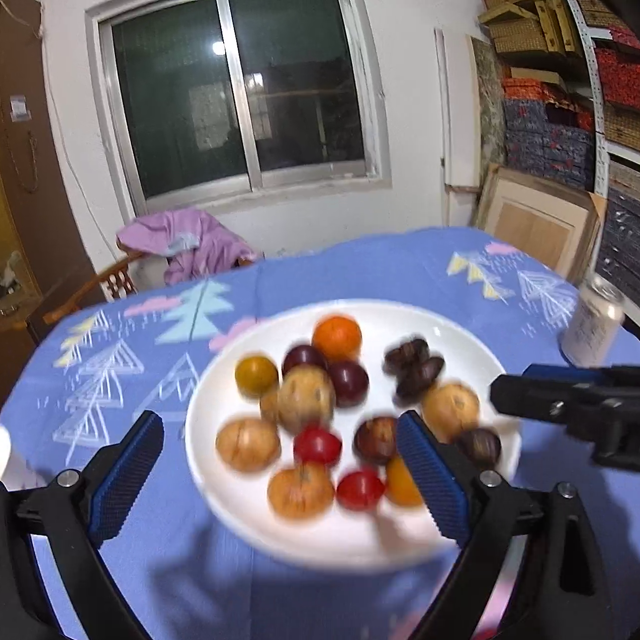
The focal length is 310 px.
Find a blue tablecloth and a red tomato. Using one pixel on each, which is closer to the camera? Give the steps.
Blue tablecloth: at (334, 261), depth ≈ 47.9 cm
Red tomato: at (318, 445), depth ≈ 19.3 cm
Comparison: 19.3 < 47.9
Closer: red tomato
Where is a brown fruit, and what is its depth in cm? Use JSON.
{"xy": [301, 490], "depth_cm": 16.2}
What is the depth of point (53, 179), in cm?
88.9
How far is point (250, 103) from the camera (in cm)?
106.1
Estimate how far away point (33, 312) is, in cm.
75.5
